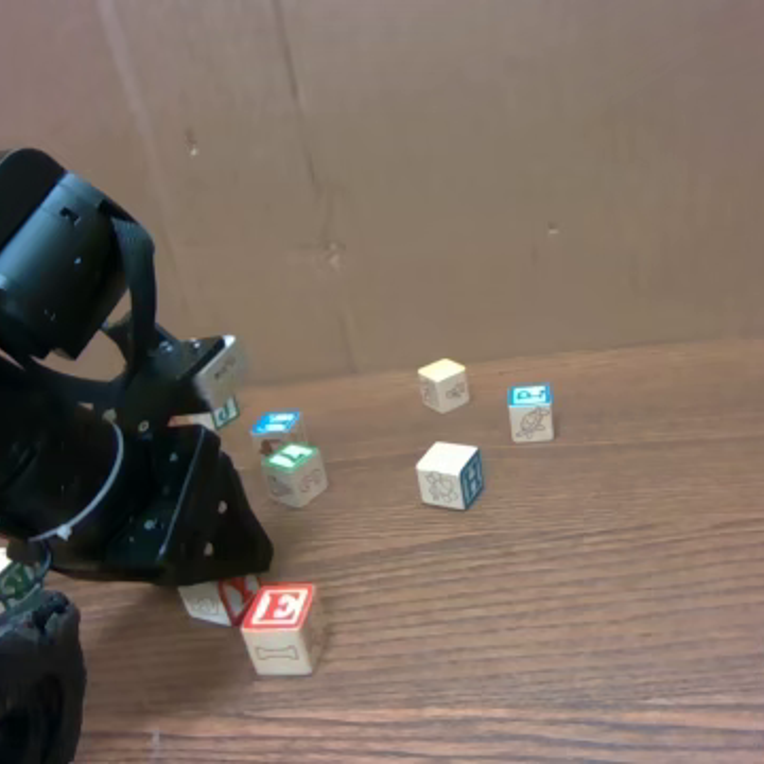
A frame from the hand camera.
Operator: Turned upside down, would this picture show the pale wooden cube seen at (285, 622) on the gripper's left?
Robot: no
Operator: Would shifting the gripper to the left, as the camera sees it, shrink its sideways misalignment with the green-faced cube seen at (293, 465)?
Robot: yes
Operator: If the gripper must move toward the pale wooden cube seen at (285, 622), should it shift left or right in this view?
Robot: left
